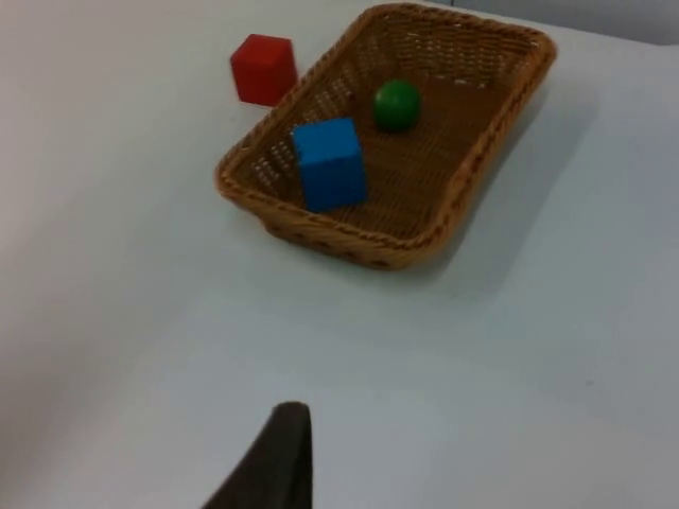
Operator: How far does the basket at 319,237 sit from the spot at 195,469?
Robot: About 18 centimeters
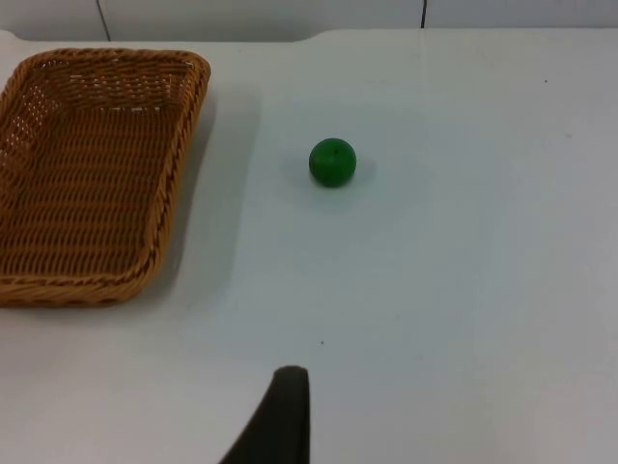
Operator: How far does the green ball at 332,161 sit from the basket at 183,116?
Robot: About 14 centimeters
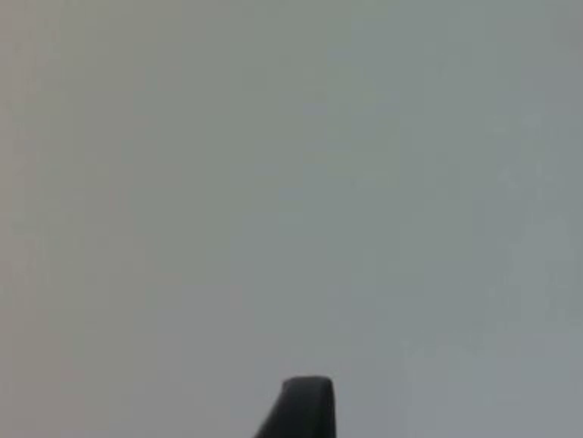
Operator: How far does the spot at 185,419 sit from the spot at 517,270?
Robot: About 18 centimeters
